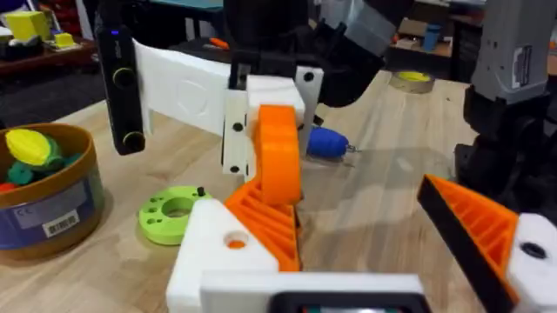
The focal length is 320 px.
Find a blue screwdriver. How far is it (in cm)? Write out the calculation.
Position in the image: (326, 142)
Edges: (333, 130), (333, 157)
Span in the image = 157 − 130 = 27 px
Physical span ≈ 4.3 cm
Depth = focal length × physical span ÷ span in the image = 320 × 4.3 ÷ 27 = 51.0 cm
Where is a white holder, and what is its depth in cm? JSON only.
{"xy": [216, 255], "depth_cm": 9.8}
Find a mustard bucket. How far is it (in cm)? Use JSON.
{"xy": [43, 200], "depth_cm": 29.7}
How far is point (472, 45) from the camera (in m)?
1.452
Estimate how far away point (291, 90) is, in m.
0.192
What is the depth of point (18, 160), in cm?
32.5
